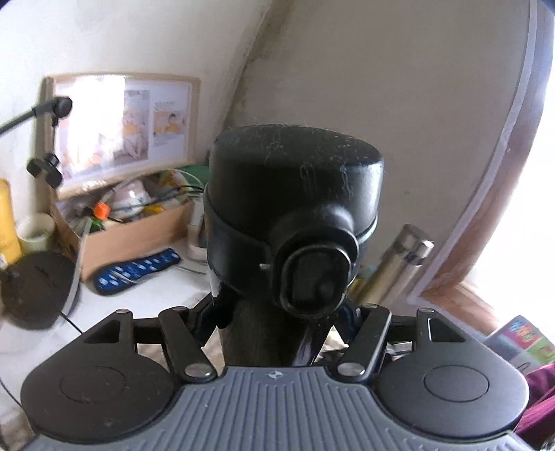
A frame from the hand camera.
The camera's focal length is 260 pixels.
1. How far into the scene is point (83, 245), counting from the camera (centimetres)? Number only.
32.5
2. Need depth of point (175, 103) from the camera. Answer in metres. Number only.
0.526
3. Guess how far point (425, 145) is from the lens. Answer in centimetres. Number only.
51.7
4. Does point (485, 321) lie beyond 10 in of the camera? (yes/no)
yes
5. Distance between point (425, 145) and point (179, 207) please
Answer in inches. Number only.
22.7
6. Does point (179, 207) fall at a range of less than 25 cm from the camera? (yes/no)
no
